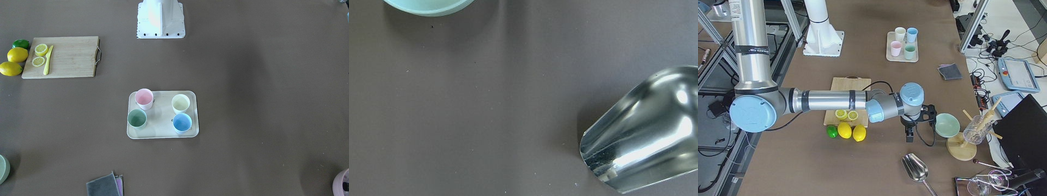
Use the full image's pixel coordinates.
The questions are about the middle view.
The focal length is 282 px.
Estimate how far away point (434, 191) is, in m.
0.310
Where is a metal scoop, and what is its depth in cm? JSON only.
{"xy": [644, 150], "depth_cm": 28.6}
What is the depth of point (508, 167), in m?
0.308
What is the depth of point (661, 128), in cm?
28.3
